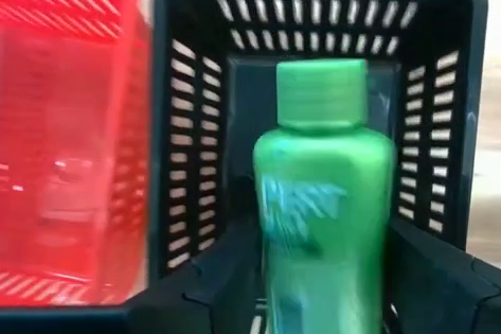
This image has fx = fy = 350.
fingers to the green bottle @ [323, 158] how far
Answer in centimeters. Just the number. 4.0
